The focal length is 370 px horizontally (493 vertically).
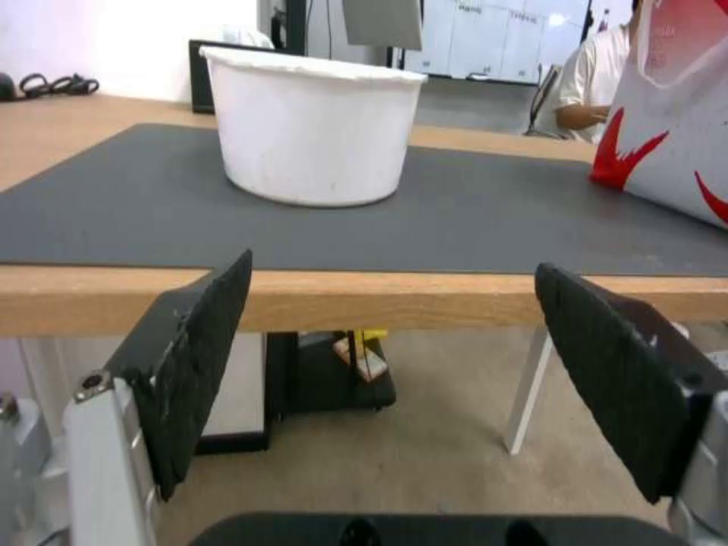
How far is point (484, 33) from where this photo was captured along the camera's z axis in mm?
2863

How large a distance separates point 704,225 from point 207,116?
0.775 metres

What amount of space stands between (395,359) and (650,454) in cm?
147.2

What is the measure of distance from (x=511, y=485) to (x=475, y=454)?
12.7 centimetres

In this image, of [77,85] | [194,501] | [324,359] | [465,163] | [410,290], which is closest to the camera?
[410,290]

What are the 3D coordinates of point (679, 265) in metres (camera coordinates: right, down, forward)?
(0.310, -0.006, 0.357)

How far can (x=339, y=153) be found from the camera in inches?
13.12

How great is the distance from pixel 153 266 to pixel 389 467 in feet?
3.337

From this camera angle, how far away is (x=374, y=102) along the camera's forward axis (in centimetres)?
32.6

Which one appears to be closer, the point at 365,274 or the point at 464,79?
the point at 365,274

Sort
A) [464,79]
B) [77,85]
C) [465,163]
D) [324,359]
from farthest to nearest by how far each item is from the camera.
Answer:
[464,79], [324,359], [77,85], [465,163]

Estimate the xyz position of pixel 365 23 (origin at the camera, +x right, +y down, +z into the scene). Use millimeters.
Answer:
(17, -992, 1939)

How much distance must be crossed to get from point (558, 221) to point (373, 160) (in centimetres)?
21.9

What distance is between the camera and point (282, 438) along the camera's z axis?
3.864ft

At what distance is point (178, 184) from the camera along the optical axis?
36.7 centimetres

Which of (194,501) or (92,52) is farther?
(194,501)

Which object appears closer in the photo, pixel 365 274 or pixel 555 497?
pixel 365 274

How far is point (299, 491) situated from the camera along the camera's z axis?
1049 millimetres

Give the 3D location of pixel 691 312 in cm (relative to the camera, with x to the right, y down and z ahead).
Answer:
(29.8, 2.6, 33.0)

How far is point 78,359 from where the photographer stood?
91.0 cm

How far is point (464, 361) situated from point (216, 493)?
1023mm

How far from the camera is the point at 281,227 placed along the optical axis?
0.317 metres

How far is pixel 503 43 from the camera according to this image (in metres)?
2.913
